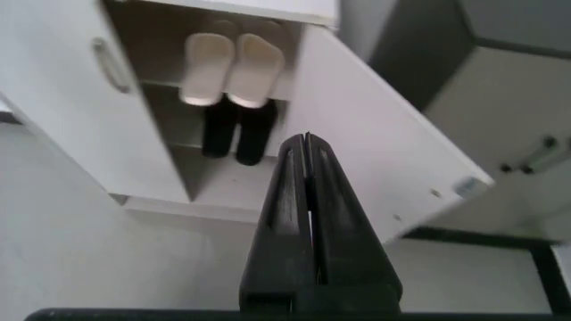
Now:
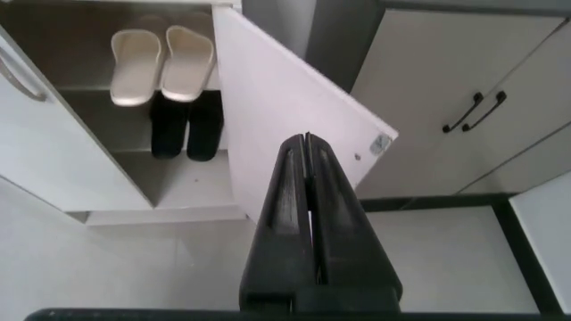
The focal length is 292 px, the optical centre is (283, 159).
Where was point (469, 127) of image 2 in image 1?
[533, 170]
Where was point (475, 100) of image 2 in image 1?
[546, 145]
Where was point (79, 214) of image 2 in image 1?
[120, 197]
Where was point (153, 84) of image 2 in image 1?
[220, 87]
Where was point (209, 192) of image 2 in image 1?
[244, 194]
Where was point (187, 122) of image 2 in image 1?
[238, 126]
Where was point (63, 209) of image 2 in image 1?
[108, 191]
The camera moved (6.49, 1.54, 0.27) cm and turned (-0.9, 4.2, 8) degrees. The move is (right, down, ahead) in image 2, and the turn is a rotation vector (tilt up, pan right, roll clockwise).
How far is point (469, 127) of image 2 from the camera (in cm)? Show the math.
Same point in image 1: (533, 170)
Lens distortion: small
Without the rotation = (533, 170) rotated by (0.9, -4.2, -8) degrees = (497, 133)
Parallax in x = 497 - 469 = 28 px
Pixels from centre = 497 - 283 = 214 px
Depth = (focal length * move right - pixels from centre * move ahead) / parallax = (292 * 6.49 - 214 * 0.27) / 28 = (1895.08 - 57.78) / 28 = 1837.3 / 28 = 65.6 cm
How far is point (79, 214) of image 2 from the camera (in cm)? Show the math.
Same point in image 1: (120, 197)
Lens distortion: small
Without the rotation = (120, 197) rotated by (0.9, -4.2, -8) degrees = (98, 219)
Parallax in x = 98 - 79 = 19 px
Pixels from centre = 98 - 283 = -185 px
Depth = (focal length * move right - pixels from centre * move ahead) / parallax = (292 * 6.49 - (-185) * 0.27) / 19 = (1895.08 - (-49.95)) / 19 = 1945.03 / 19 = 102.4 cm
